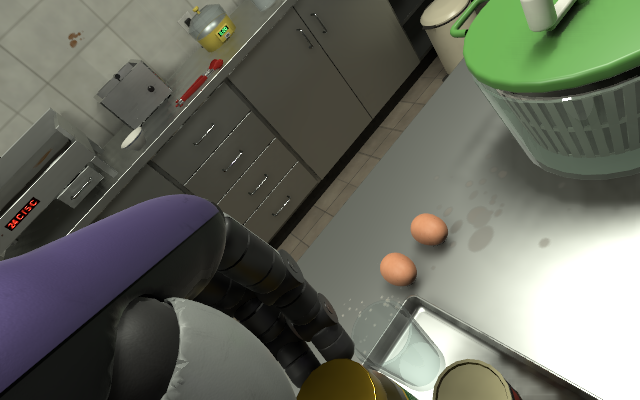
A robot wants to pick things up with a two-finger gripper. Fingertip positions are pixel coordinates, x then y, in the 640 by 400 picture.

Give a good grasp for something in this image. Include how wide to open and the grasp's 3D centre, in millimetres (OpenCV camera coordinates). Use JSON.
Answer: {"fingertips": [[385, 291], [420, 259]], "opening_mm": 64, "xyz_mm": [113, 102, 561]}

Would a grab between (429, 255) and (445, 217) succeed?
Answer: Yes

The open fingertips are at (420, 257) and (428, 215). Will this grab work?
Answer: Yes

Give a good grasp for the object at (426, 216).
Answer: [[427, 262], [440, 210]]

